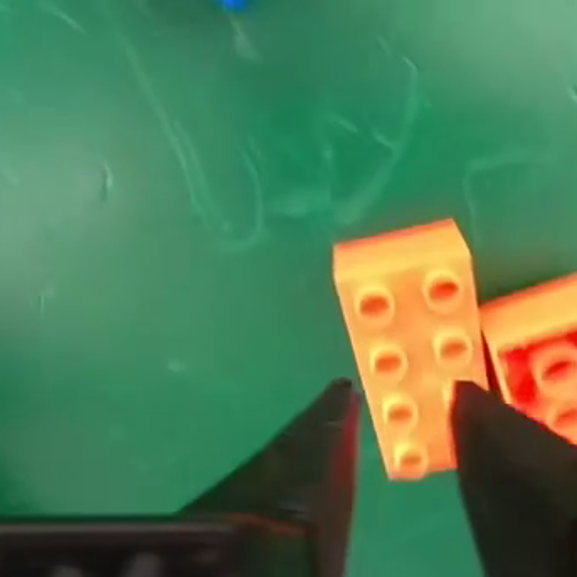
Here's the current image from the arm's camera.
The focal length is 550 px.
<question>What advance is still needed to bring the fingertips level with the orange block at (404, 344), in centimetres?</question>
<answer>It's 1.9 centimeters.</answer>
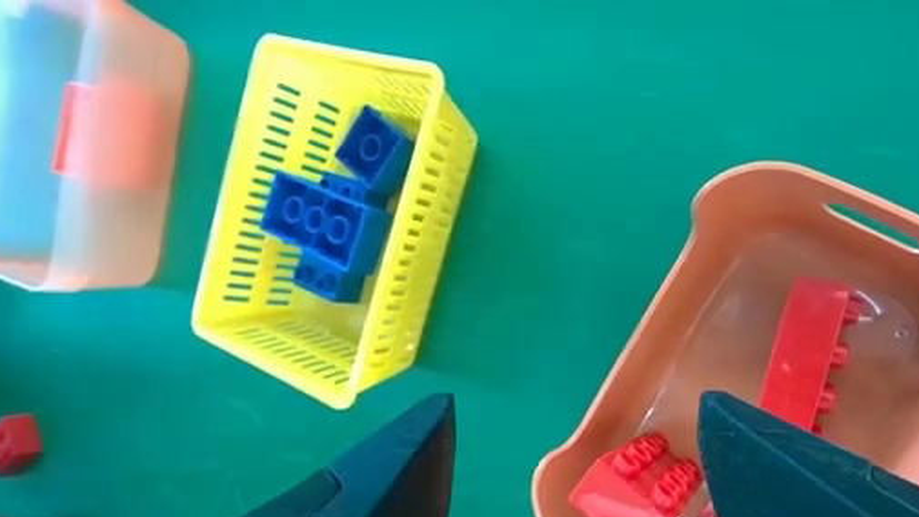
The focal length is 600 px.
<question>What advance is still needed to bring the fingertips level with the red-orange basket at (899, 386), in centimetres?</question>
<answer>It's 10.3 centimeters.</answer>
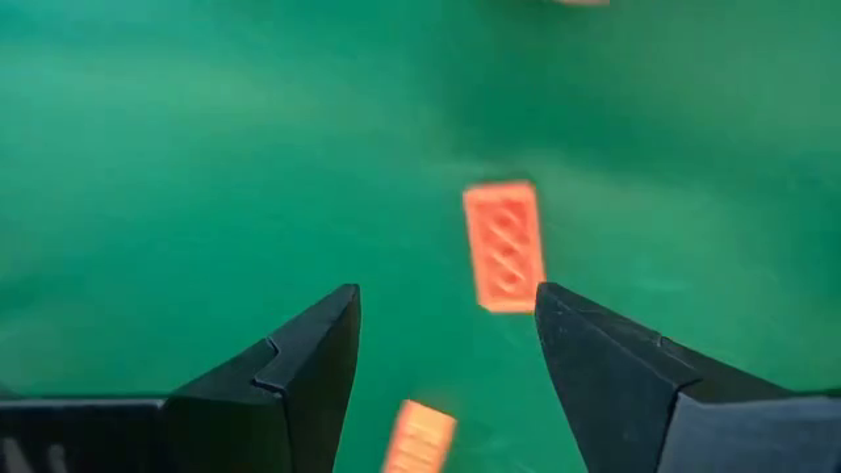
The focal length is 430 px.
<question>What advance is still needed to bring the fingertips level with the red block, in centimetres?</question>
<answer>It's 12.3 centimeters.</answer>
